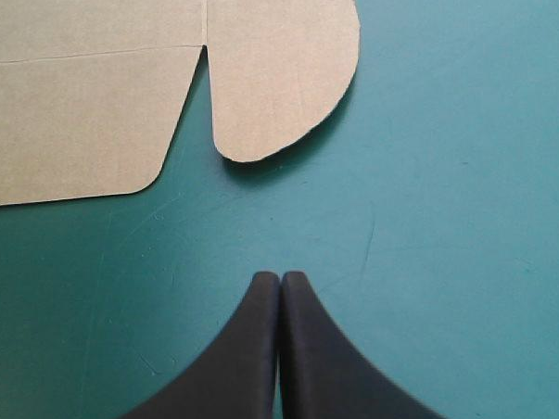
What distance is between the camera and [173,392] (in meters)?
0.07

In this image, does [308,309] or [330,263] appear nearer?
[308,309]

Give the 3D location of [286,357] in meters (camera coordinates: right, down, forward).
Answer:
(0.002, 0.030, 0.096)

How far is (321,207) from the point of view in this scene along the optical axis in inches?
9.26

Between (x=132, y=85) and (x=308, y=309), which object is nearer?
(x=308, y=309)

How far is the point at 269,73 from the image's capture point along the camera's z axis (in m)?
0.26

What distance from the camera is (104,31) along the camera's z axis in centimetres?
28.0

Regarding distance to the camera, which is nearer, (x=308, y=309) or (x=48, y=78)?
(x=308, y=309)

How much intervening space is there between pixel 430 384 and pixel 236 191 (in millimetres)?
127

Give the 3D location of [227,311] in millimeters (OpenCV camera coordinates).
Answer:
(-24, 47, 217)

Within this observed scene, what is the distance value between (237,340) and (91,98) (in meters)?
0.22

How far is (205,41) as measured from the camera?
0.891 feet

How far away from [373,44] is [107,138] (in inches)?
6.37

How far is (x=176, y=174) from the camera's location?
0.25 meters

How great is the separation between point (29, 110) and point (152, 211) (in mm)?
100

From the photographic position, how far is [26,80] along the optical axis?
10.62 inches

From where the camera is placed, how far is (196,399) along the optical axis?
0.220 feet

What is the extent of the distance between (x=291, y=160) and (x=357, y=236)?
5.4 centimetres

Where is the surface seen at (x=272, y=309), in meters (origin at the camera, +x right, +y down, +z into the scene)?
(-0.002, 0.021, 0.098)

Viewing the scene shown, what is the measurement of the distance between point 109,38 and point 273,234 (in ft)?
0.53

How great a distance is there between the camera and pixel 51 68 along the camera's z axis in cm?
27.2
